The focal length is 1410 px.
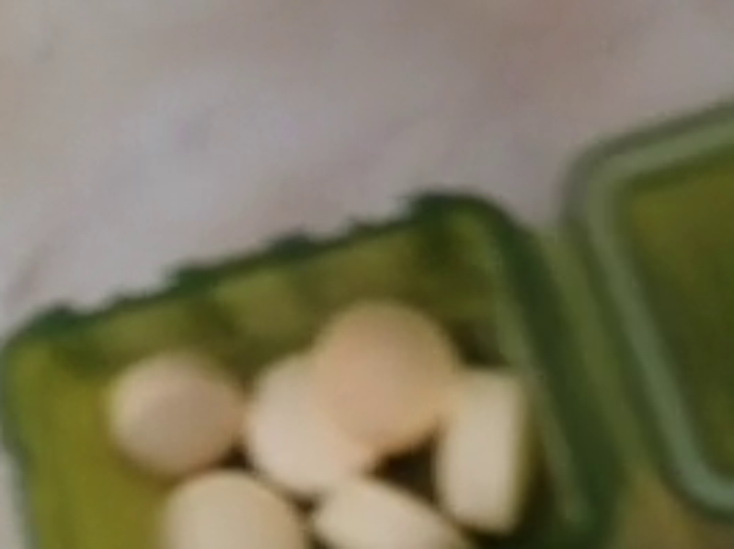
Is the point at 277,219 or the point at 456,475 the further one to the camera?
the point at 277,219

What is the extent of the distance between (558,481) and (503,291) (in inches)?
0.54

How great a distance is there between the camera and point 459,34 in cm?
12.8

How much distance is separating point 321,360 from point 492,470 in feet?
0.051

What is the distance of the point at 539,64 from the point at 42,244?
1.88 inches

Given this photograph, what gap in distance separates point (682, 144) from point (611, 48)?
2.8cm

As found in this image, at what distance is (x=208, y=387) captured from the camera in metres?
0.107

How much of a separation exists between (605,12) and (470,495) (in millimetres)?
49

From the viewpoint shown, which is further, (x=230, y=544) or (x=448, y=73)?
(x=448, y=73)

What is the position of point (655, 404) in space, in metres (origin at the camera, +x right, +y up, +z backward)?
(0.019, -0.009, -0.094)

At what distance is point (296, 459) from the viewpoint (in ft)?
0.350

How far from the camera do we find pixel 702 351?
9.5cm

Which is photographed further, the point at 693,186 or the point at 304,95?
the point at 304,95

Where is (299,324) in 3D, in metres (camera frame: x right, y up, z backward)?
(-0.005, -0.004, -0.106)

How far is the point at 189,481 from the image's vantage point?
108 mm

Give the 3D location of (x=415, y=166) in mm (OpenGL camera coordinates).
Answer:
(4, 9, -124)

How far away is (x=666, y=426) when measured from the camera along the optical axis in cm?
9.3

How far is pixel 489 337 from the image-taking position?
10.5cm

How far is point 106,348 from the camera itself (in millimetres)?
104

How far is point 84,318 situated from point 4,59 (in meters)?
0.043

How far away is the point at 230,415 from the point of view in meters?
0.108
